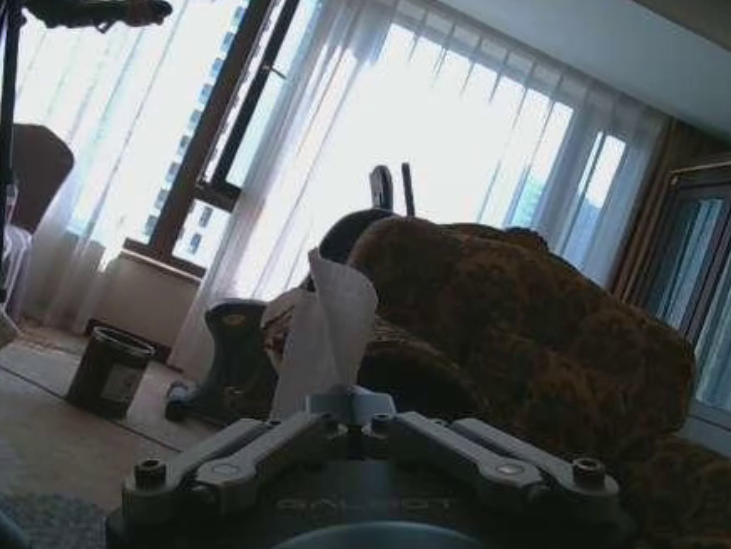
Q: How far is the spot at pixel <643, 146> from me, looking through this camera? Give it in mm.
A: approx. 3952 millimetres
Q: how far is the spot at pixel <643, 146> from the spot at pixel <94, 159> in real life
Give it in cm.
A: approx. 311.2 centimetres
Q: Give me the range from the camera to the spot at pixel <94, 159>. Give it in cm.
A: approx. 328.8 centimetres
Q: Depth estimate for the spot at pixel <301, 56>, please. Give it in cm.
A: approx. 347.2 centimetres
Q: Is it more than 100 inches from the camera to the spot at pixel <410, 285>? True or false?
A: false
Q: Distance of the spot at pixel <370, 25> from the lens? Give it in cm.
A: approx. 355.2 centimetres
